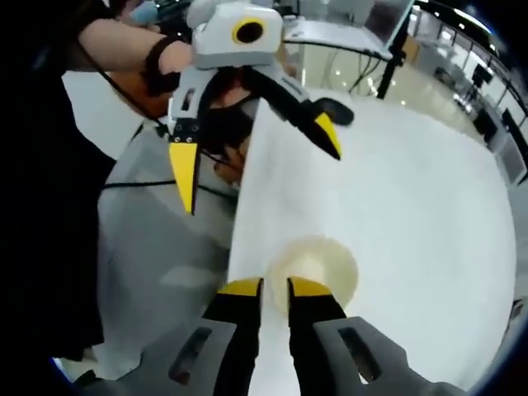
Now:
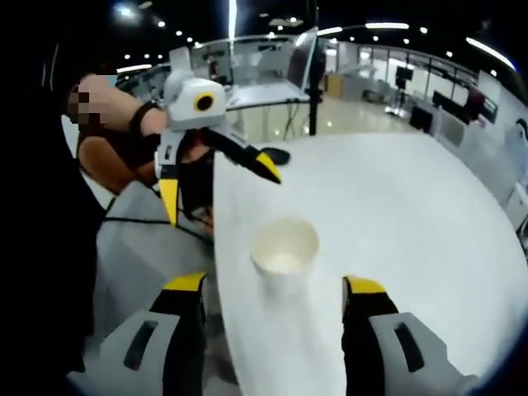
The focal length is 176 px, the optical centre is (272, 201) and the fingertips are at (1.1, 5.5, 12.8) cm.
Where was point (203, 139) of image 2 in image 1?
[244, 80]
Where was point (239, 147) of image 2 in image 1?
[294, 99]
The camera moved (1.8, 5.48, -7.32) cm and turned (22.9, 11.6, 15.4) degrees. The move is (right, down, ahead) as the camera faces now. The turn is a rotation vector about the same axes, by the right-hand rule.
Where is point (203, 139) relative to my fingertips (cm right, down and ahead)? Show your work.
In image 1: (244, 80)
Lens distortion: too large to triangulate
Estimated depth ~ 22.8 cm
Right of the camera ~ -10.0 cm
Down from the camera ~ -8.9 cm
Offset = (right, down, depth) - fingertips = (-10.0, -8.9, 22.8) - (1.1, 5.5, 12.8) = (-11.1, -14.4, 10.0) cm
Is that point where the fingertips would close? no
